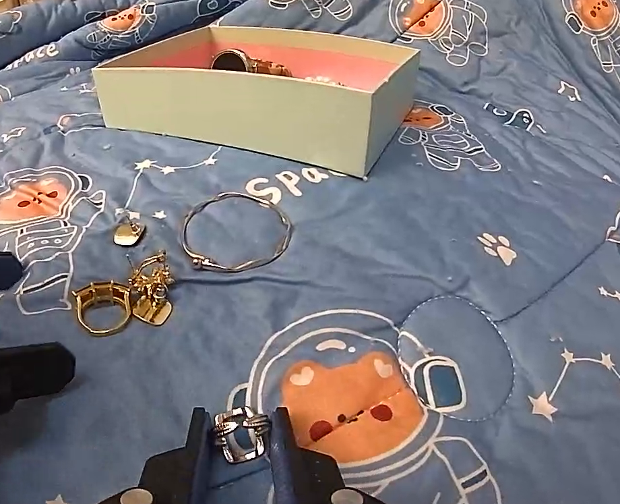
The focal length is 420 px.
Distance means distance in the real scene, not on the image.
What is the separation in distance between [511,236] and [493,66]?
0.253m

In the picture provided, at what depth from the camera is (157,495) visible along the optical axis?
0.234 feet

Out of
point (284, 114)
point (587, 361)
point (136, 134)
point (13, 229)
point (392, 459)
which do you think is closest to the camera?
point (392, 459)

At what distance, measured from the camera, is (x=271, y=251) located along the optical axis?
0.174 meters

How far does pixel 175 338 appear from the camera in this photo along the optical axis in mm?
136

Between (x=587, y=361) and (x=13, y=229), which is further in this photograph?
(x=13, y=229)

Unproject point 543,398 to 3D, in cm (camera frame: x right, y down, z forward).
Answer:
(9.0, 5.0, 13.2)

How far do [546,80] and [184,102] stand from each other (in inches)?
13.60

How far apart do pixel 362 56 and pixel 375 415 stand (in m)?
0.290

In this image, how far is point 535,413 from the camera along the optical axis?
0.415 ft

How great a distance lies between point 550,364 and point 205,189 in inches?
7.08

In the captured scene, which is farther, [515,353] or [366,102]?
[366,102]

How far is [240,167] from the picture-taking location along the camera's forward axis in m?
0.226

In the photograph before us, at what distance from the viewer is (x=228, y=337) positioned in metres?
0.139

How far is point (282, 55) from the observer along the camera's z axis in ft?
1.127

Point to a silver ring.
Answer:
(239, 438)

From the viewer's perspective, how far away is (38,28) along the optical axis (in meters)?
0.358

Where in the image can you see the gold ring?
(102, 310)

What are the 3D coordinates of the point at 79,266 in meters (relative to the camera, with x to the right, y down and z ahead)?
(-0.097, 0.004, 0.156)
